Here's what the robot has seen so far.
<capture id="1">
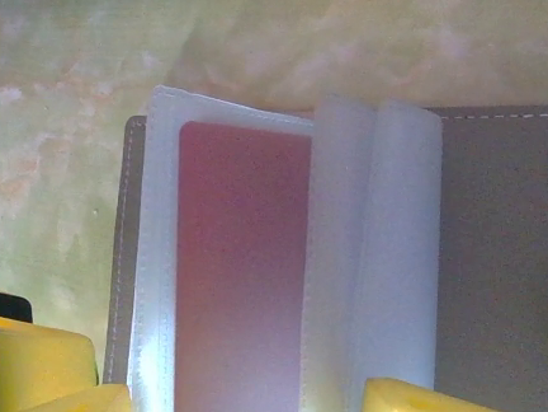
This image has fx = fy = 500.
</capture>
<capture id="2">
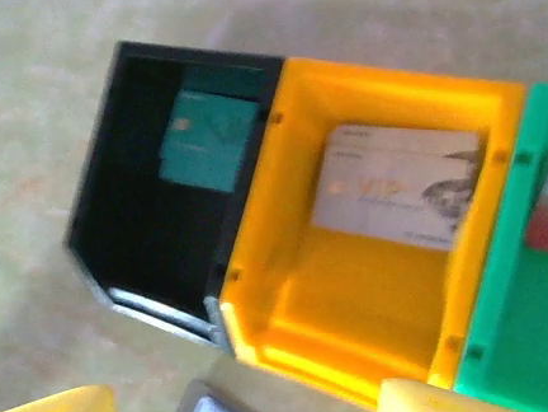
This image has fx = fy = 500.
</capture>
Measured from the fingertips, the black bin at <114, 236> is 27.8 centimetres away.
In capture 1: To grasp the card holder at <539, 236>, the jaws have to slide right.
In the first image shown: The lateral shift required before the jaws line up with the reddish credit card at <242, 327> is 0.1 centimetres left.
